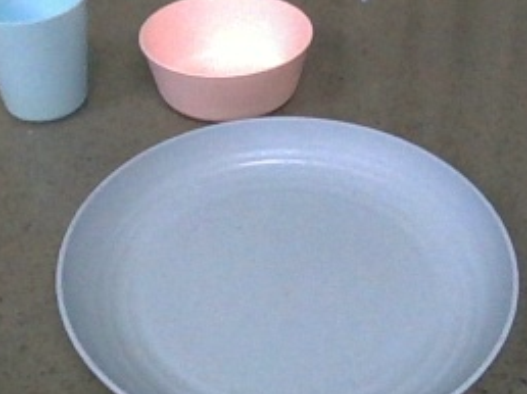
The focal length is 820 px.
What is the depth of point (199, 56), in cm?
60.7
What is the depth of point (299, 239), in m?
0.444
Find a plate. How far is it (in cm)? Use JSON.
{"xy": [286, 280], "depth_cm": 41.9}
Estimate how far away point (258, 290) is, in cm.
41.4
